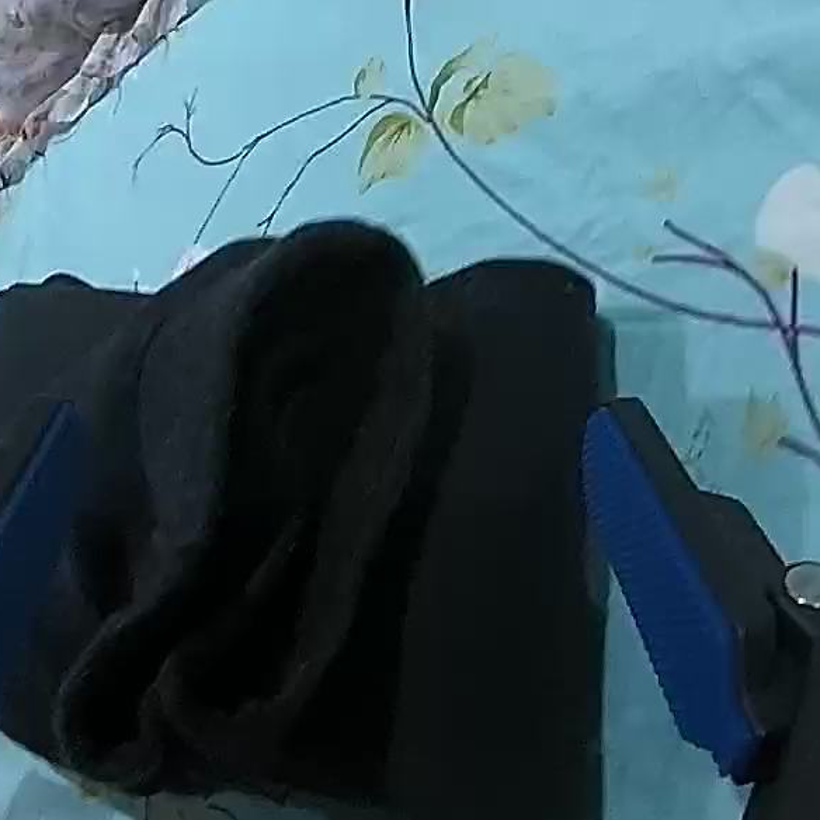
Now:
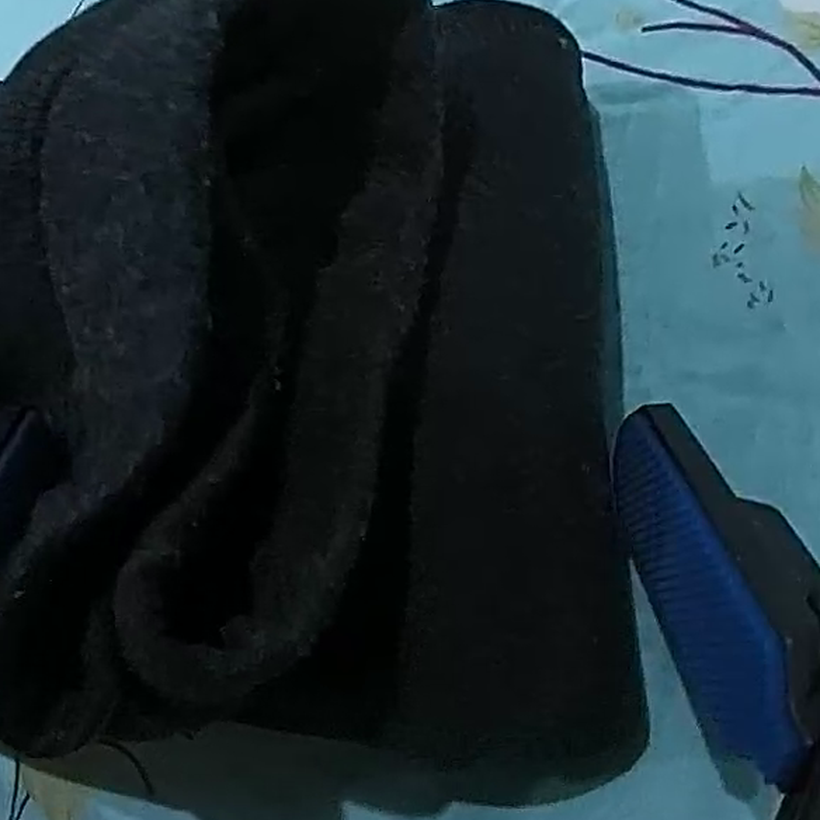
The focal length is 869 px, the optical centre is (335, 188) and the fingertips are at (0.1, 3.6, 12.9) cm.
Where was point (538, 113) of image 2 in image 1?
[541, 352]
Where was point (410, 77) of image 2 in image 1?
[404, 337]
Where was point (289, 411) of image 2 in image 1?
[310, 565]
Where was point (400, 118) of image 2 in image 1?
[400, 363]
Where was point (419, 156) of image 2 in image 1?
[413, 390]
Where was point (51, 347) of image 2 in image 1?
[143, 514]
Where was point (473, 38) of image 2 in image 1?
[486, 294]
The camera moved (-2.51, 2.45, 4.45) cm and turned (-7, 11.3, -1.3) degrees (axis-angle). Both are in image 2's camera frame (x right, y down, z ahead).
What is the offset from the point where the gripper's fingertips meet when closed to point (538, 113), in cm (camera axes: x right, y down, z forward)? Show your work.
Same point in image 1: (541, 352)
Lens distortion: small
Corrected for the turn = (541, 352) rotated by (7, -11.3, 1.3) degrees = (362, 243)
Parallax in x = 362 − 538 = -176 px
Pixels from centre = 362 − 335 = 27 px
Depth = (focal length × move right − pixels from centre × move ahead) / parallax = (869 × (-2.51) − 27 × 4.45) / (-176) = (-2181.19 − 120.15) / (-176) = -2301.34 / (-176) = 13.1 cm
Right of the camera = (x − centre x) × depth / focal length = (538 − 335) × 13.1 / 869 = 3.1 cm
Down from the camera = (y − centre y) × depth / focal length = (113 − 188) × 13.1 / 869 = -1.1 cm
Offset = (right, down, depth) − fingertips = (3.1, -1.1, 13.1) − (0.1, 3.6, 12.9) = (3.0, -4.7, 0.2) cm
Between the fingers? no
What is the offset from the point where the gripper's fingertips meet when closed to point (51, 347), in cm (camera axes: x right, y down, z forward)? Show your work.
Same point in image 1: (143, 514)
Lens distortion: too large to triangulate
Depth ≈ 11.0 cm
Right of the camera ≈ -3.8 cm
Down from the camera ≈ 2.1 cm
Offset = (right, down, depth) − fingertips = (-3.8, 2.1, 11.0) − (0.1, 3.6, 12.9) = (-3.9, -1.5, -1.9) cm
Between the fingers? no
